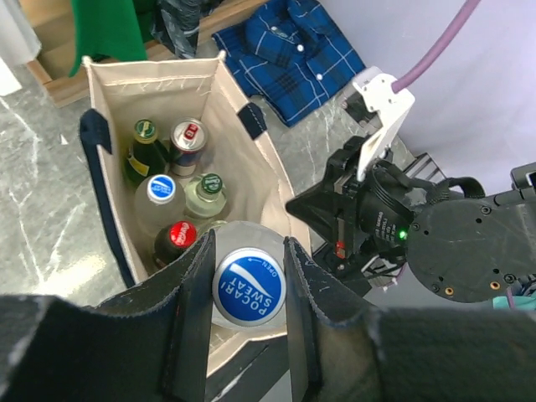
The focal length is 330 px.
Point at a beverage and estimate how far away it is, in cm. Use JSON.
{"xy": [159, 198], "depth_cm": 36.8}
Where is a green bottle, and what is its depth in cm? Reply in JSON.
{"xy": [146, 161], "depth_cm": 45.4}
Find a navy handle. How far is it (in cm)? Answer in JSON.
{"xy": [94, 125], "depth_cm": 30.5}
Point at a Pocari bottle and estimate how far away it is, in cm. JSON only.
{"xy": [249, 284], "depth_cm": 12.5}
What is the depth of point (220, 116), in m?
0.430
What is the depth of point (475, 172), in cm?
72.6
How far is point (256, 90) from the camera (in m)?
0.653
